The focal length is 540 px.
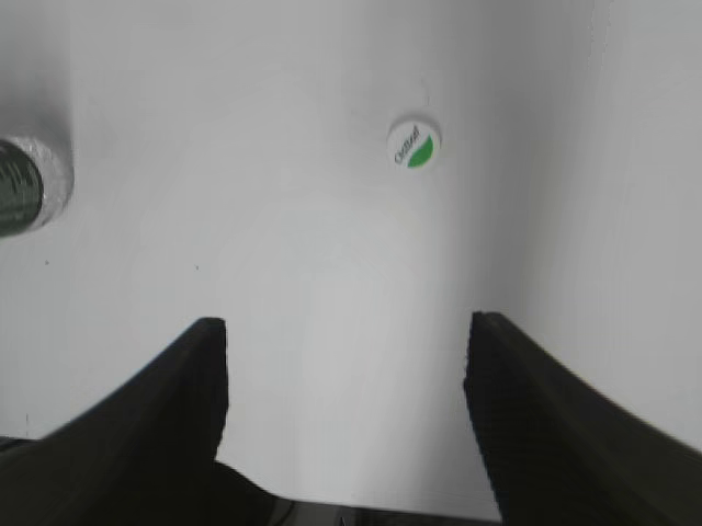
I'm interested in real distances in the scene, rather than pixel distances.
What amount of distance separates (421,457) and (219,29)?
292 millimetres

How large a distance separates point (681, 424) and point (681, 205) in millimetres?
136

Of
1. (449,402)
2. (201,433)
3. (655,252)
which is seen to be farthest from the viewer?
(449,402)

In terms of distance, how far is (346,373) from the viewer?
34.6 cm

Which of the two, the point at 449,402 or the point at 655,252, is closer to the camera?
the point at 655,252

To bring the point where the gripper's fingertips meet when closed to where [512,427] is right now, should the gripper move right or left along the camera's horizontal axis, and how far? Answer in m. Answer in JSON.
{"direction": "right", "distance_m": 0.029}

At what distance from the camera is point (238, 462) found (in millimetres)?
367

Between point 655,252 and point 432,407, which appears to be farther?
point 432,407

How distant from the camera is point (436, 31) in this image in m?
0.299

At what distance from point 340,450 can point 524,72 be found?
0.260 metres

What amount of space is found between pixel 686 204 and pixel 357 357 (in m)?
0.211

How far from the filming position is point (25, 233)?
348 mm

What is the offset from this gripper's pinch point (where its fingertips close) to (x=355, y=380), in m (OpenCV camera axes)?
(0.003, 0.063, 0.225)

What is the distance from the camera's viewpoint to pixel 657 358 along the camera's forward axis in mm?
323

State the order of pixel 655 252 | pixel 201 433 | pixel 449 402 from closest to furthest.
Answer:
pixel 201 433
pixel 655 252
pixel 449 402

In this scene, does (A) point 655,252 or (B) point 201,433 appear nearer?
(B) point 201,433

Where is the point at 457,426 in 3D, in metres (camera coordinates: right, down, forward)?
(0.067, 0.118, 0.346)

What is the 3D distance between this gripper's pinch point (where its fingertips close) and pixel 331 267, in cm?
21.2

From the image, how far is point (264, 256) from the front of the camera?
0.335m

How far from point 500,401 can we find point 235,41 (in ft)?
0.897

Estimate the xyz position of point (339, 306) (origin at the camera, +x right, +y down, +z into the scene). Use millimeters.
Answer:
(-9, 40, 337)

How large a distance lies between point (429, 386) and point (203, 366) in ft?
0.854

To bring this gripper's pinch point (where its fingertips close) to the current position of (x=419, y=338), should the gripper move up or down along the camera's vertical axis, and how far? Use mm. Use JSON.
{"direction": "down", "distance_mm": 34}

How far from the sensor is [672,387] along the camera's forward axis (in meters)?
0.326

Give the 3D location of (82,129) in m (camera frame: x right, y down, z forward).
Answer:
(-0.165, -0.069, 0.331)

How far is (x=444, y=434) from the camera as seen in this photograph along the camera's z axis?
0.348 m

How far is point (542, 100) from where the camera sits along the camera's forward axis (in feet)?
0.985
